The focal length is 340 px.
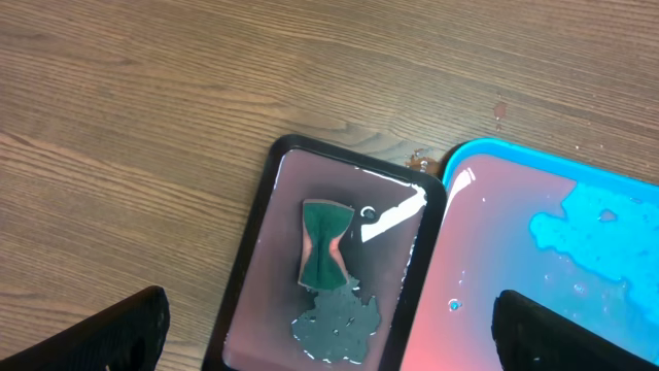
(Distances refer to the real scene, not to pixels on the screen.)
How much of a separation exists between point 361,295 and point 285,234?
0.352ft

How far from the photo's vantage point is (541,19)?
392mm

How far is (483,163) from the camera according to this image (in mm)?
378

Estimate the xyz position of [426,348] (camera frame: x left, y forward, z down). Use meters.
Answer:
(-0.105, 0.364, 0.178)

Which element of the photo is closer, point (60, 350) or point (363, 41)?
point (60, 350)

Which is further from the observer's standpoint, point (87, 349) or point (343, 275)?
point (343, 275)

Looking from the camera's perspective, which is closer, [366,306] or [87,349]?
[87,349]

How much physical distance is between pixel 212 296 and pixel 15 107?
317mm

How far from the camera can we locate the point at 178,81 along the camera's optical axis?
0.387 meters

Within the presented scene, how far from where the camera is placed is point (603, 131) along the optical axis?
0.383m

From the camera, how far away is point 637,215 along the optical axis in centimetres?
37.4

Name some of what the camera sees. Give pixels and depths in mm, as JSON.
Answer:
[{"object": "sponge", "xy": [326, 242], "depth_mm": 349}, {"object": "black tray", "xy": [257, 257], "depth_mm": 369}]

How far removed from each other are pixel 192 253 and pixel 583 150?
46.1 cm

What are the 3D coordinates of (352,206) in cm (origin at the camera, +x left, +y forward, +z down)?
(-2.4, 37.4, 2.2)

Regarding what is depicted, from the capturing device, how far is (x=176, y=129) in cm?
38.3

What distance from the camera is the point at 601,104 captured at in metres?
0.385

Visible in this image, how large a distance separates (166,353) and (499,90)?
480 millimetres

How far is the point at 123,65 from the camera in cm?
38.8
